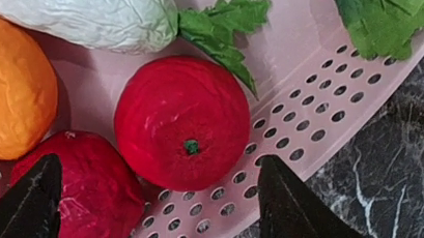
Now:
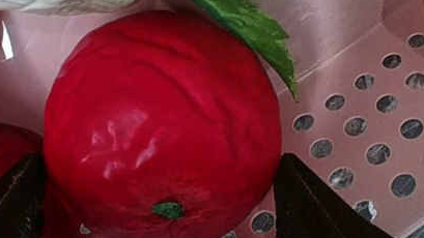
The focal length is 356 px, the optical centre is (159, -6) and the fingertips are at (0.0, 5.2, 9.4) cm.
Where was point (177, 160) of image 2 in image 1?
[197, 112]
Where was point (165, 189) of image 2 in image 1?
[190, 130]
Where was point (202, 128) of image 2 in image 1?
[208, 98]
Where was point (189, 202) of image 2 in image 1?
[202, 141]
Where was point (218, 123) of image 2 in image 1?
[216, 96]
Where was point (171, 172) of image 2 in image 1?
[194, 118]
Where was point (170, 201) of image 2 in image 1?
[192, 139]
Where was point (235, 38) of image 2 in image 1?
[219, 65]
